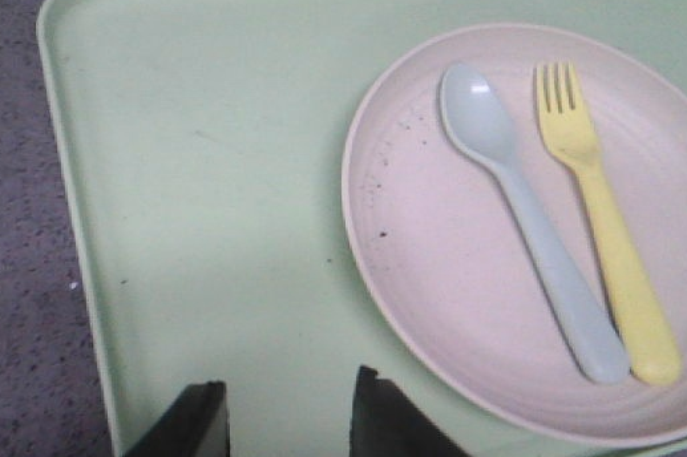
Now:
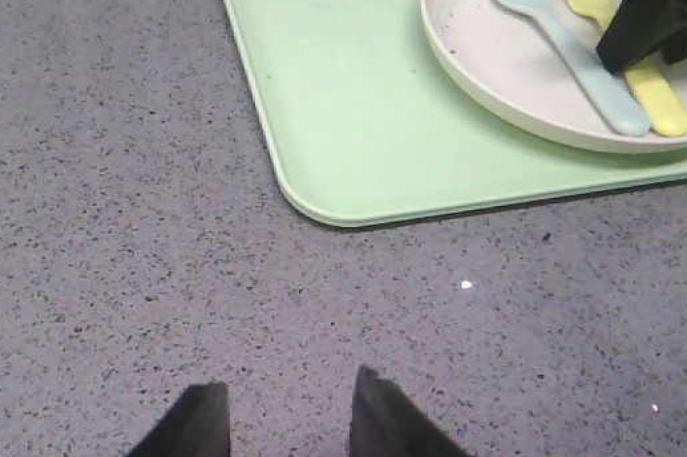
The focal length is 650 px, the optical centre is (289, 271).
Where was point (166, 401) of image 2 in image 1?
out of view
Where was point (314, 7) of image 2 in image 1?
[197, 140]
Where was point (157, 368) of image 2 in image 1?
out of view
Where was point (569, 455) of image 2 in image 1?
out of view
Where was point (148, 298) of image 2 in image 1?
out of view
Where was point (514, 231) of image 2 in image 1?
out of view
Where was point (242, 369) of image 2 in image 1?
out of view
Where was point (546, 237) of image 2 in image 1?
out of view
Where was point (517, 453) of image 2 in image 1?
out of view
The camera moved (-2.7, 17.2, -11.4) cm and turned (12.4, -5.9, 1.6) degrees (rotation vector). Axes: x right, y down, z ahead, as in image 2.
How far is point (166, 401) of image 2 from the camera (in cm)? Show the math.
In image 1: out of view, so can't triangulate
Estimated depth ≈ 25.9 cm
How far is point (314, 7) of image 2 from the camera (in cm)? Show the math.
In image 1: (197, 140)
Lens distortion: small
Corrected for the turn = (197, 140) rotated by (-12.4, 5.9, -1.6) degrees = (264, 285)
Parallax in y = 285 − 7 = 278 px
Pixels from centre = 285 − 271 = 14 px
Depth = (focal length × move down − pixels from centre × move ahead) / parallax = (650 × 17.2 − 14 × (-11.4)) / 278 = (11180 − (-159.6)) / 278 = 11339.6 / 278 = 40.8 cm
